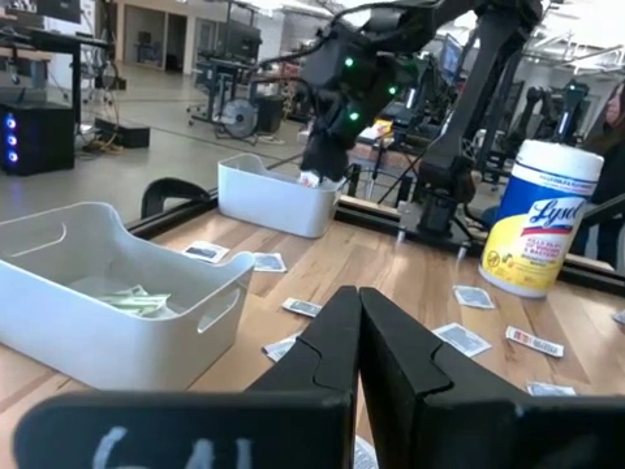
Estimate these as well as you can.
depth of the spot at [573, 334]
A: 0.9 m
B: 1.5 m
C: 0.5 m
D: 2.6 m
C
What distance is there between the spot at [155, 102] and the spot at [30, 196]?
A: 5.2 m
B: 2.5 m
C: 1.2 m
B
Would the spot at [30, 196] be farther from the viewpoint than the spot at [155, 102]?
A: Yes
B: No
B
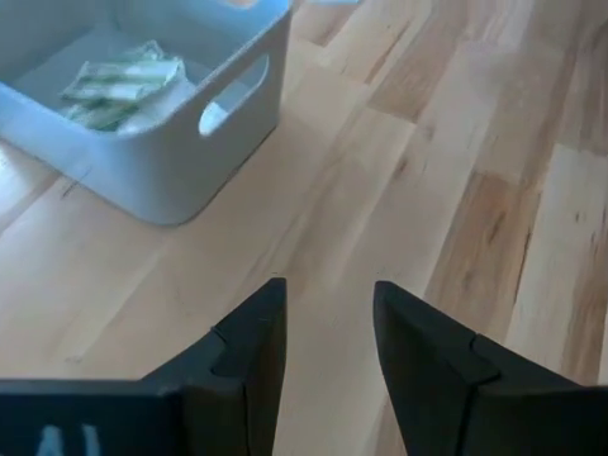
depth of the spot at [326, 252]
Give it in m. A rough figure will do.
0.2 m.
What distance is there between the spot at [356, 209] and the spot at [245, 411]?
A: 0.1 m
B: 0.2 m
B
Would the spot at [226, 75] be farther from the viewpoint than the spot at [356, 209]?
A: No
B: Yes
A
